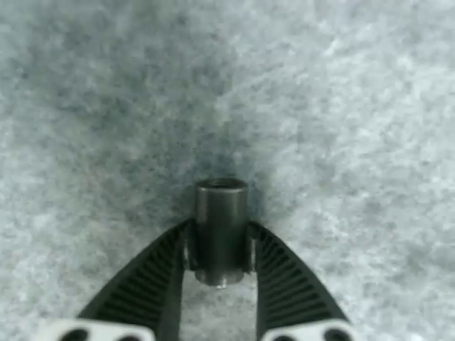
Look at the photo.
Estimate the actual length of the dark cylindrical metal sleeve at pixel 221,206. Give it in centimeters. 3.6
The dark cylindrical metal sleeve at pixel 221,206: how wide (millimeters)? 16
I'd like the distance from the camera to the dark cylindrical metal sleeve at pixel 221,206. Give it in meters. 0.102
